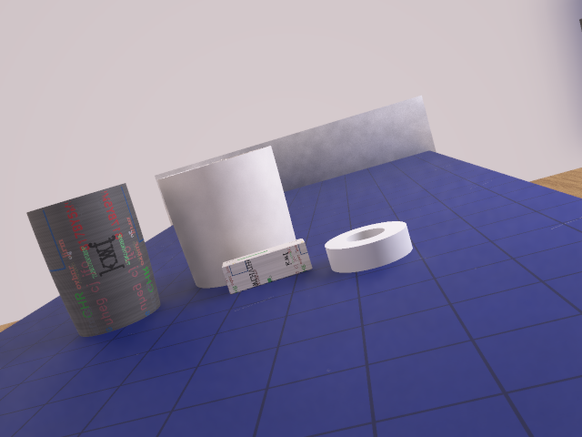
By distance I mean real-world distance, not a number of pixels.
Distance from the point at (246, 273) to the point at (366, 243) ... 10.6 cm
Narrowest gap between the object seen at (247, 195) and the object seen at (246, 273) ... 1.6 cm
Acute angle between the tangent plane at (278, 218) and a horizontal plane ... 88 deg
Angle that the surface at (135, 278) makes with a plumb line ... 4 deg
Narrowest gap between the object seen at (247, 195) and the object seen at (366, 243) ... 6.0 cm
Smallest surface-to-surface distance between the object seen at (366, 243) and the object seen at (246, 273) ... 1.7 cm
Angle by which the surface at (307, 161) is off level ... 90 deg
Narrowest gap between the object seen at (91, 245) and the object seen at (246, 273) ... 6.6 cm
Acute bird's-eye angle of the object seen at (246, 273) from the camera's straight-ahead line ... 88 deg
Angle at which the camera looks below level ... 8 deg
